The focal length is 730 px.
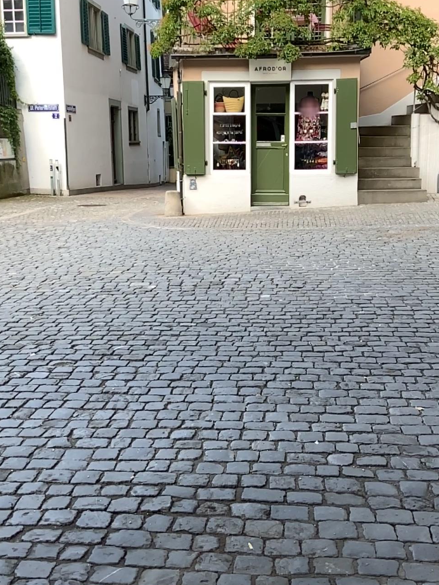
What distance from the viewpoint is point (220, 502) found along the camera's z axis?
3.19 metres

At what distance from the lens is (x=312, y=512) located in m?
3.09

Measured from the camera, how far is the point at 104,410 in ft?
13.9

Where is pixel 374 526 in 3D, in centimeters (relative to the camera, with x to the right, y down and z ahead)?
(63, 95, 296)

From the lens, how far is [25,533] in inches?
117

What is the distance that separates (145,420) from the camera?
407 cm

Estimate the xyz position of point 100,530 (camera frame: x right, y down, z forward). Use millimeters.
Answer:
(-480, 962, 2982)

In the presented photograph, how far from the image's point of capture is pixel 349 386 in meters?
4.46

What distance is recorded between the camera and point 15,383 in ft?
15.5

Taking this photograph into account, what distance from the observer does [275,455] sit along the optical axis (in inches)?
142

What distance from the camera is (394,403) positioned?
13.7ft
